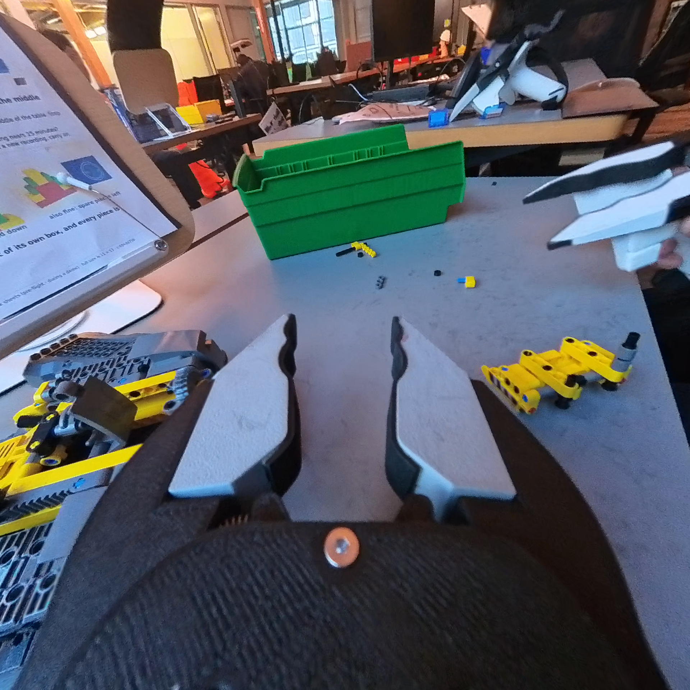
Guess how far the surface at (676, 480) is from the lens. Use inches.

Roughly 6.0 inches.

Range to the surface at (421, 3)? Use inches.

Roughly 42.2 inches.

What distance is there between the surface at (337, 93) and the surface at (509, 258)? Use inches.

Roughly 37.3 inches.

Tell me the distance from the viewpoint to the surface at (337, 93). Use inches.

Roughly 36.5 inches.

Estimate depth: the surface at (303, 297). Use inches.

Roughly 13.1 inches.

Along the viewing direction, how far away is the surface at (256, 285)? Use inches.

Roughly 14.4 inches.

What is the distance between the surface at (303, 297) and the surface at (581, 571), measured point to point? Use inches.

Roughly 12.2 inches.

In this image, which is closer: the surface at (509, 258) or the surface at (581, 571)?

The surface at (581, 571).

